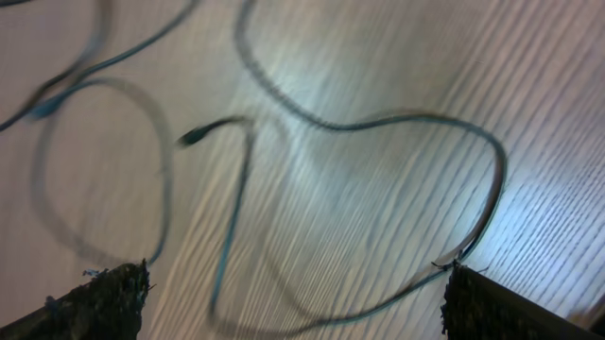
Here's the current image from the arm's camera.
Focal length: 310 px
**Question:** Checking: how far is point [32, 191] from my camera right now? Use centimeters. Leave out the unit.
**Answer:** 34.2

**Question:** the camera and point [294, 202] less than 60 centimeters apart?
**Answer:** Yes

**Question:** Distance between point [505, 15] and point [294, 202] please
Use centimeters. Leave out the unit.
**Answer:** 22.3

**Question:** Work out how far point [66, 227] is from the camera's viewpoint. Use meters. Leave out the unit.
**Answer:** 0.343

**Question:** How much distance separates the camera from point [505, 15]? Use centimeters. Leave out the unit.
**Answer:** 22.5

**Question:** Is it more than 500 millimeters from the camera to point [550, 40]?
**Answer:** No

